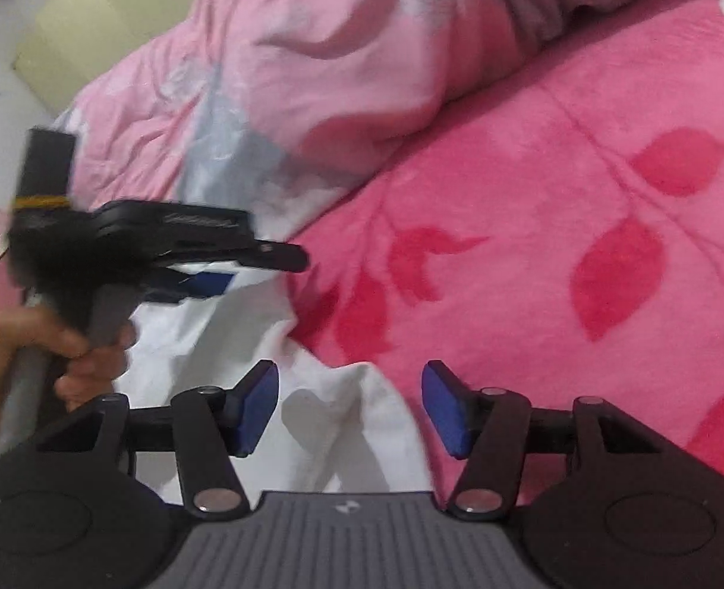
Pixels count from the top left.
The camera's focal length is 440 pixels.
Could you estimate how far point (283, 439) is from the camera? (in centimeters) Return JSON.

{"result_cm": 18.4}

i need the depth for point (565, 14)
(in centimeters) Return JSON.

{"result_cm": 28.1}

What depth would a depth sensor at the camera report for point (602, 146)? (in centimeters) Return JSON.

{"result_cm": 20.3}

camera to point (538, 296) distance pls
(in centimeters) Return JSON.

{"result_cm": 17.1}

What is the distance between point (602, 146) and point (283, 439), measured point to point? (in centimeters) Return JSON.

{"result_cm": 21.4}

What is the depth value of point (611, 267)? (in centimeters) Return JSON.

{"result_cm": 15.5}

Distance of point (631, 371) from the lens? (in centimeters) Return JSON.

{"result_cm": 12.3}

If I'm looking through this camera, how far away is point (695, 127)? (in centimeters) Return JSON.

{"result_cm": 16.3}

